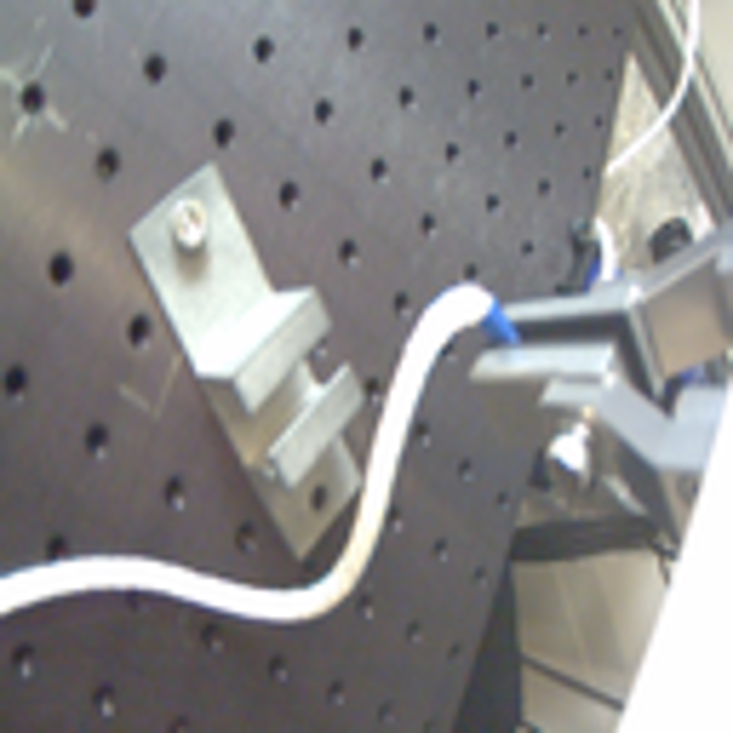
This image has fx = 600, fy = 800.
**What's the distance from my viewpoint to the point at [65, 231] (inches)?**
5.5

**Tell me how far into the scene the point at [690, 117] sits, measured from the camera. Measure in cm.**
41.2

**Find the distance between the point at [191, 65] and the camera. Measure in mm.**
159

